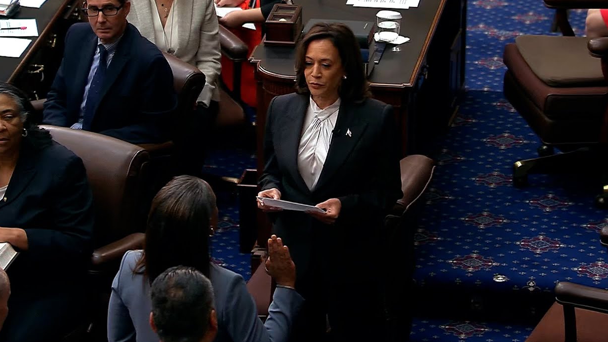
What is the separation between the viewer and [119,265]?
22.8ft

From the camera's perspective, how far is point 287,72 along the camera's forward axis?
27.5 ft

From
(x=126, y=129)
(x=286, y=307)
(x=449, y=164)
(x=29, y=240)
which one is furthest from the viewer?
(x=449, y=164)

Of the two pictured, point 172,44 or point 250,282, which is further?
point 172,44

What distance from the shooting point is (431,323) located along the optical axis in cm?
841

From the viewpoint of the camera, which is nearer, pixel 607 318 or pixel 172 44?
pixel 607 318

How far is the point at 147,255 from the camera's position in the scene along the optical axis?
16.6 ft

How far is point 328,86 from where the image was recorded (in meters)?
6.50

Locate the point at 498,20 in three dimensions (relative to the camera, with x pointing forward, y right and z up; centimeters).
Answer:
(1472, 138, 107)

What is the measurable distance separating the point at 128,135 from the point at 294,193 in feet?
5.97

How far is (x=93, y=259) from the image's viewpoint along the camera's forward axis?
22.4ft

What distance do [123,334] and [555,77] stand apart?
4.68 metres

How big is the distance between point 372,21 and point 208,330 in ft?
17.0

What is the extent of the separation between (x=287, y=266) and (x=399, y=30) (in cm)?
408

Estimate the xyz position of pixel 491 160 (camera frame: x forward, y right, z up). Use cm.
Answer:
(1058, 96, 6)

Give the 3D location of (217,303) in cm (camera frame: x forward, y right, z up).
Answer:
(502, -21, -32)

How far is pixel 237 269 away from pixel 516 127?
9.08 feet

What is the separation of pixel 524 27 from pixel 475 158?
392 cm

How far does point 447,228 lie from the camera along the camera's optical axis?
30.4 feet

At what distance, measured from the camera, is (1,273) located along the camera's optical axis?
5712mm

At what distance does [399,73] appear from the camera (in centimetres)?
839

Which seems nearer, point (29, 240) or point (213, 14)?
point (29, 240)

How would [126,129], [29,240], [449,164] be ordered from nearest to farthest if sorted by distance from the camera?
[29,240], [126,129], [449,164]
